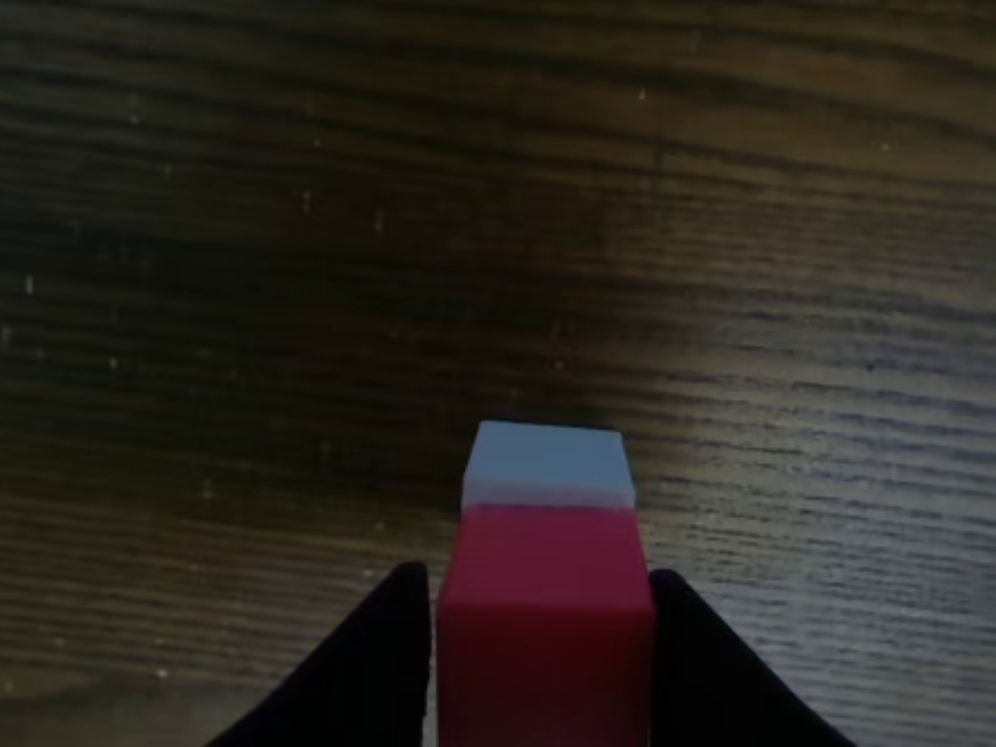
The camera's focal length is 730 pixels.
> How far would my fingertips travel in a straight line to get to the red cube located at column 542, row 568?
0.5 inches.
